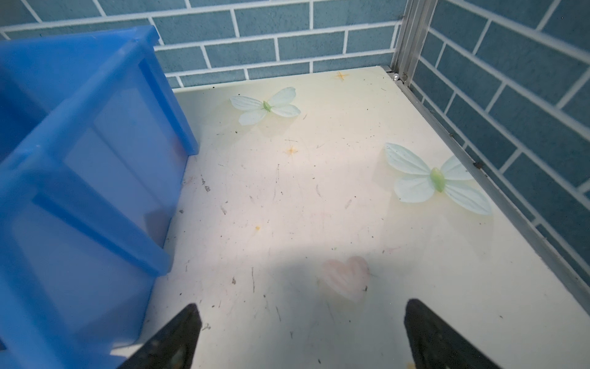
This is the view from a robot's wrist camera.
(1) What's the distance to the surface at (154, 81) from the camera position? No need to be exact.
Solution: 19cm
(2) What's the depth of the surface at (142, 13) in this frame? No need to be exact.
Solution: 32cm
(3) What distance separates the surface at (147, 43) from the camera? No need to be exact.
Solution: 18cm
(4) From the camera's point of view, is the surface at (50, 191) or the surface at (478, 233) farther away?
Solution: The surface at (478, 233)
